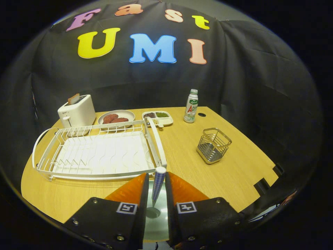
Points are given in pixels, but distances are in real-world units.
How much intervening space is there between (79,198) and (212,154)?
0.439m

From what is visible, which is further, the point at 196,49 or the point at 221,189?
the point at 196,49

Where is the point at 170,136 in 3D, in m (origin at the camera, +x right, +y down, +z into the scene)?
(0.016, 0.053, 0.484)

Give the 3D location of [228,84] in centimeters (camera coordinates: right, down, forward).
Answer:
(59.5, -44.6, 91.1)

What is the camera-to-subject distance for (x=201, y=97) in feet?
3.156

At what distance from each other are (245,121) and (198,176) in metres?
0.832

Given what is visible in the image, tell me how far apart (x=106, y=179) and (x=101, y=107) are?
2.048 feet

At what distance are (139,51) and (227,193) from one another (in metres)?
0.962

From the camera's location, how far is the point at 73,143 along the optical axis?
0.362m

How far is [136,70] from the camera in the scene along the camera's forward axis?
67.9cm

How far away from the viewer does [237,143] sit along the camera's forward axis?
0.450 m

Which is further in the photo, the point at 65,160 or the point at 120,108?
the point at 120,108

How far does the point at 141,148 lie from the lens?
15.65 inches

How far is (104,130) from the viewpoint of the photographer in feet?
1.533

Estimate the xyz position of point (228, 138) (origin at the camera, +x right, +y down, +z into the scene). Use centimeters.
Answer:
(20.1, 4.8, 32.7)

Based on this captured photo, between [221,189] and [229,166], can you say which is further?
[229,166]

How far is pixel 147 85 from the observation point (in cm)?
75.7

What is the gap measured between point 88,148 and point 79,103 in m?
0.222

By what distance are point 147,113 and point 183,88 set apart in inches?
17.18

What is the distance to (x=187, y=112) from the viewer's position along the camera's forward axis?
1.883ft

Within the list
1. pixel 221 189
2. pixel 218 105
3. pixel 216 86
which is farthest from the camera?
pixel 218 105

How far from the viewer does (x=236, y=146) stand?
16.79 inches

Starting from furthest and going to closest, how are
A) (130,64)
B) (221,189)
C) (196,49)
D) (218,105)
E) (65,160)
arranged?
(218,105) → (196,49) → (130,64) → (65,160) → (221,189)
